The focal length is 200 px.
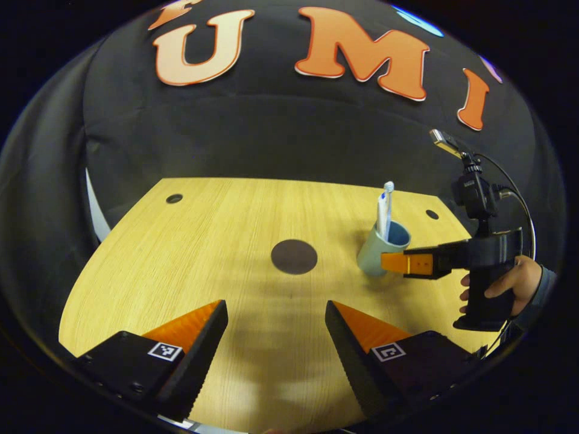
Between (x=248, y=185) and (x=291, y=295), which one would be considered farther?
(x=248, y=185)

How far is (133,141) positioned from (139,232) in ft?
1.161

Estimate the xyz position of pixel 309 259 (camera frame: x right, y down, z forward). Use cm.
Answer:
(3.5, 8.4, 32.7)

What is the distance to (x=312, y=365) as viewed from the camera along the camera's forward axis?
17.6 cm

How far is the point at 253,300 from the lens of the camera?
25.1 centimetres

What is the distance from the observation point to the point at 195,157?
1.639 feet

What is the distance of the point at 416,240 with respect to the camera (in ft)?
1.272

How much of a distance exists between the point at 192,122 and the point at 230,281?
47.0 centimetres

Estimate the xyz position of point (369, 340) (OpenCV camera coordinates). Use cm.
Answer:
(4.6, 7.7, 7.9)

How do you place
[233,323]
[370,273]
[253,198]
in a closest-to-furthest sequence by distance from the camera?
[233,323]
[370,273]
[253,198]

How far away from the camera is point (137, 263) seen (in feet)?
0.895

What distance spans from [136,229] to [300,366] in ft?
1.479

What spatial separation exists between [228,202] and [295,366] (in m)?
0.409

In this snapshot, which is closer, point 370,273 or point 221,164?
point 370,273

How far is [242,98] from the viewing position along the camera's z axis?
40.2cm

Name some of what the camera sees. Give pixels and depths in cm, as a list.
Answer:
- cup [383, 247]: 26.9 cm
- coaster [294, 256]: 33.1 cm

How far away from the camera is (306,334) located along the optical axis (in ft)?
0.703

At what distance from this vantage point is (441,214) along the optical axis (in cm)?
50.1
